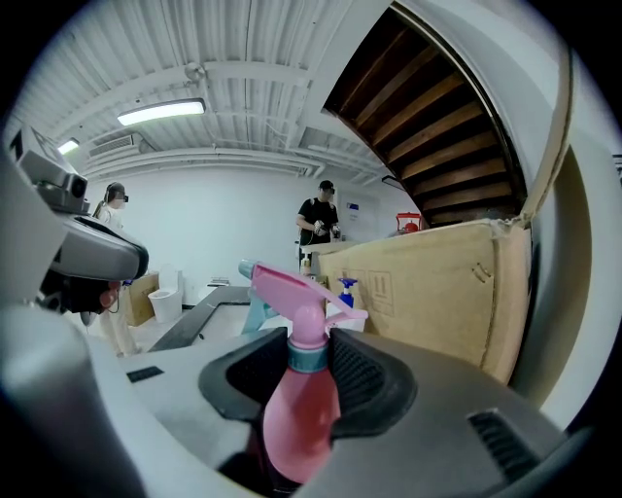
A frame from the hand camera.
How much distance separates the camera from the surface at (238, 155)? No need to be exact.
1.9 m

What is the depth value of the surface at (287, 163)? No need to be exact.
2.1 m

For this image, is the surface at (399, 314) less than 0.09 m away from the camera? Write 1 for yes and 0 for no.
0

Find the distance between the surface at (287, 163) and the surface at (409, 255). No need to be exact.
2.5 m

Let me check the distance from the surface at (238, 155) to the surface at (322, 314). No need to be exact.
2.6 m

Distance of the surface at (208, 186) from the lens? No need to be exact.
2.0 m

